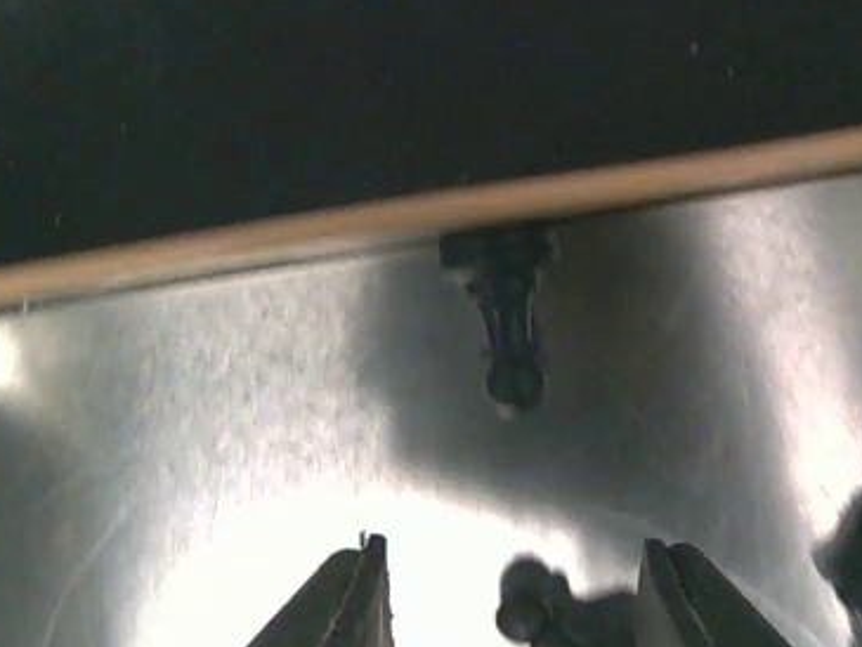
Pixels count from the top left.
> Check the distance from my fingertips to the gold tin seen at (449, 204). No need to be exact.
Estimated at 4 cm.
